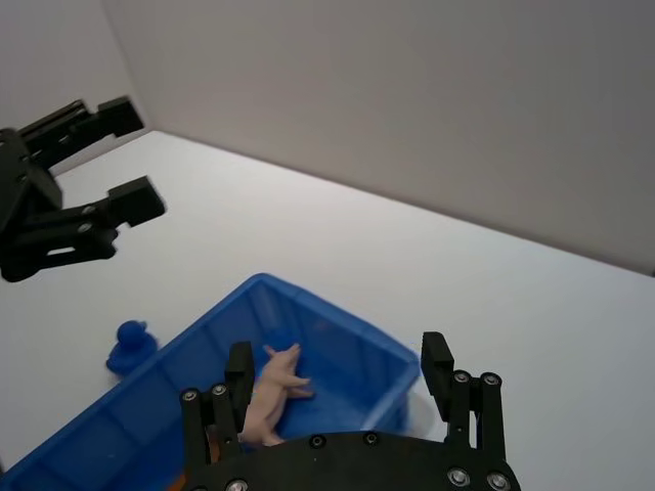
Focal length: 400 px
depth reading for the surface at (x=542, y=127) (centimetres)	38.5
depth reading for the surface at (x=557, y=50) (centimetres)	34.1
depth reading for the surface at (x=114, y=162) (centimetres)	80.7
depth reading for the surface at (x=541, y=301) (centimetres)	38.8
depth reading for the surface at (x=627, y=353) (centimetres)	33.2
